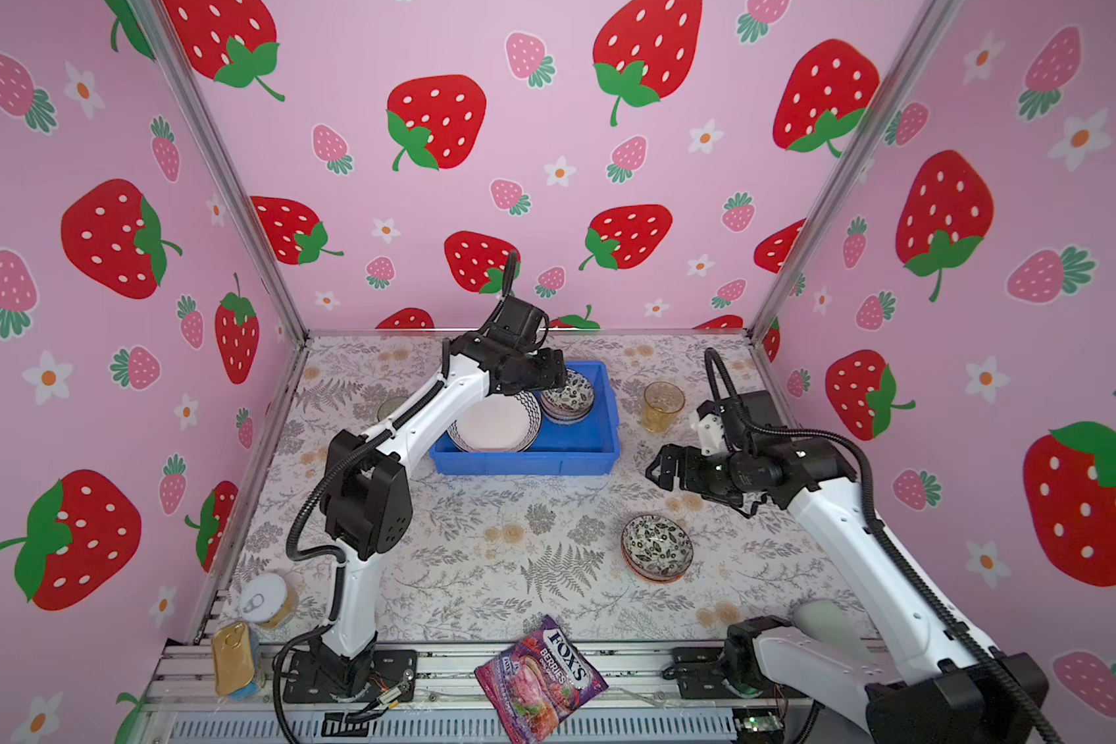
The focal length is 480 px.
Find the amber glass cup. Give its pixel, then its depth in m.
(657, 409), 0.991 m
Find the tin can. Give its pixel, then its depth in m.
(267, 600), 0.781 m
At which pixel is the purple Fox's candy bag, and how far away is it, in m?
(541, 677), 0.730 m
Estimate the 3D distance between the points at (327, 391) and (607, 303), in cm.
71.6
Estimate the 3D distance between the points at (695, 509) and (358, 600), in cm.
65.1
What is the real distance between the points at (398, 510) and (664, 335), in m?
0.917
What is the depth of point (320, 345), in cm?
121.8
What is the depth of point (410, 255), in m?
1.110
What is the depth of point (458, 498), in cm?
95.3
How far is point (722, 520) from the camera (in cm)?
92.5
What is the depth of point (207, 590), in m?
0.885
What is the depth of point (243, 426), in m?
1.022
